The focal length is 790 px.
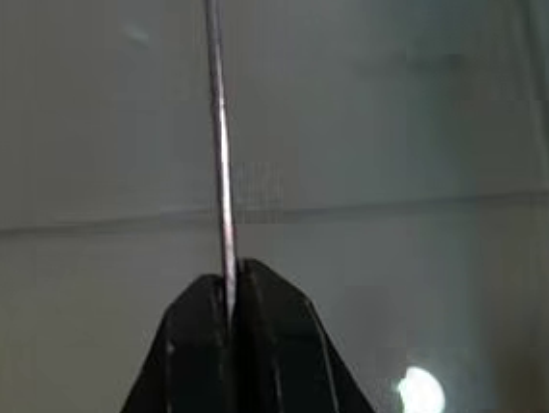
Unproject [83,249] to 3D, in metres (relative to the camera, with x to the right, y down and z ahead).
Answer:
(-0.171, 0.039, 0.688)

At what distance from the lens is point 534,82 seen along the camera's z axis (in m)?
0.823

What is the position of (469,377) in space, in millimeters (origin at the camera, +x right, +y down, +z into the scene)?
(167, 149, 717)

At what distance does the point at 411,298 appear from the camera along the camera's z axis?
0.724m

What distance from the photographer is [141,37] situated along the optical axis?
0.763m

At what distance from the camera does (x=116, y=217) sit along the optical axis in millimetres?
700

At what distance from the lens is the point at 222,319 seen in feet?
0.300

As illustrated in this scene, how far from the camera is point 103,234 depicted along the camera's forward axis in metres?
0.694

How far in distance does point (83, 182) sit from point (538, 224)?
0.424m

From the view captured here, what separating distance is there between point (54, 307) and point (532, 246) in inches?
17.33

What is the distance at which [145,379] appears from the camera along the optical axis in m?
0.084

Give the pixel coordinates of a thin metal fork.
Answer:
(214,20)

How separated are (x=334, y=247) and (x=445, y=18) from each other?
0.924 ft

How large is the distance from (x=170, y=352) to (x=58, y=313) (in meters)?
0.620

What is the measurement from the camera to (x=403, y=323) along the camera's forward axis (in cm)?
71.7
